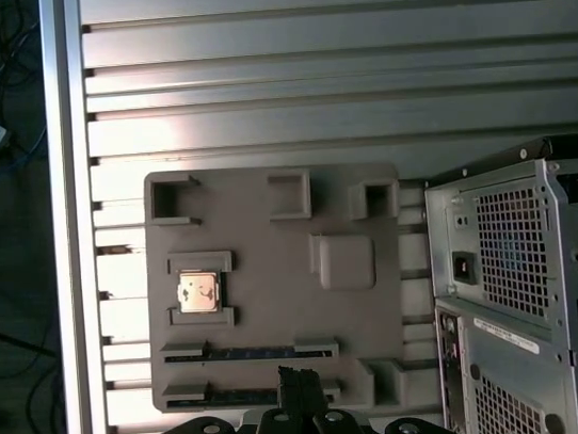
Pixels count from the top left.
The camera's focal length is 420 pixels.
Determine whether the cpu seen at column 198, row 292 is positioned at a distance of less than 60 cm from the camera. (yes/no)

yes

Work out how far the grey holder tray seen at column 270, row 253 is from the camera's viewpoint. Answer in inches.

around 14.3 in

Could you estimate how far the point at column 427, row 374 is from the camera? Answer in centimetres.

around 36.9 cm

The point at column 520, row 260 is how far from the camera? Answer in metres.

around 0.258 m

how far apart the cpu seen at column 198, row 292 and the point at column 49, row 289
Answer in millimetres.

around 1043 mm

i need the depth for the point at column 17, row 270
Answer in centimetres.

around 117.2 cm

